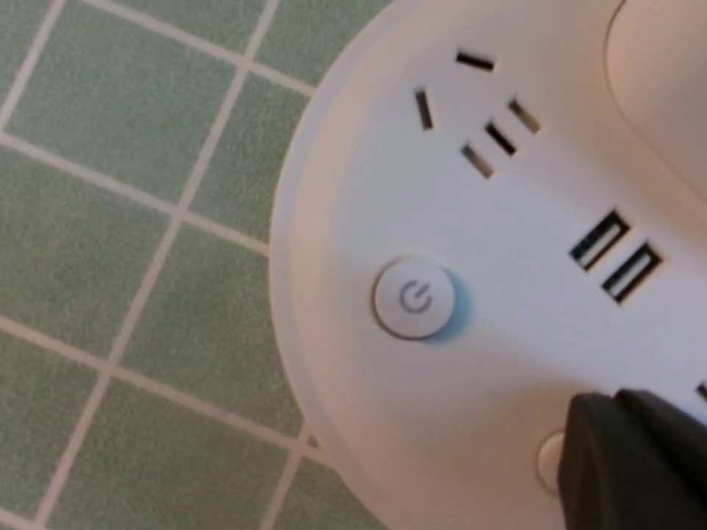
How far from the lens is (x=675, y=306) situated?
0.111 meters

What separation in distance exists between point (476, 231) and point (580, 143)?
0.077 ft

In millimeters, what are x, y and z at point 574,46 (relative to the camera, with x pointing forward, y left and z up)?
(115, -38, 37)

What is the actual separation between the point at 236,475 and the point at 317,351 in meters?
0.042

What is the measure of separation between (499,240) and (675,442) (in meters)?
0.041

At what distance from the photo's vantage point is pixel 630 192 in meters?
0.113

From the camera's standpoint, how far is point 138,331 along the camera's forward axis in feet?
0.462

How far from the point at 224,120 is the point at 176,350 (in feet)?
0.164

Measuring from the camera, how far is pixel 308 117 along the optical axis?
0.117 m

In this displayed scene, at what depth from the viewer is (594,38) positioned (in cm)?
11.5

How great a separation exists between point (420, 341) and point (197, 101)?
0.074 metres

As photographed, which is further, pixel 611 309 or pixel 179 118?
pixel 179 118

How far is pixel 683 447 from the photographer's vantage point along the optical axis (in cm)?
8.5

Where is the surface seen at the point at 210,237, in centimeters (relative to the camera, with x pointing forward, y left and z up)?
(14.3, 3.0, 0.6)

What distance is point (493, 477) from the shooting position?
109mm

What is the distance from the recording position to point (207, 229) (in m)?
0.143

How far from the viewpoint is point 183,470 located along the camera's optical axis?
0.455 ft

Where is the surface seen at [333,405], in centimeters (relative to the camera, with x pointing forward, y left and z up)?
(11.3, 0.3, -2.4)

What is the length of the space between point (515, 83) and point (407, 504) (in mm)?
73

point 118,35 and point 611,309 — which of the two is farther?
point 118,35

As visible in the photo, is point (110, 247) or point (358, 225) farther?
point (110, 247)
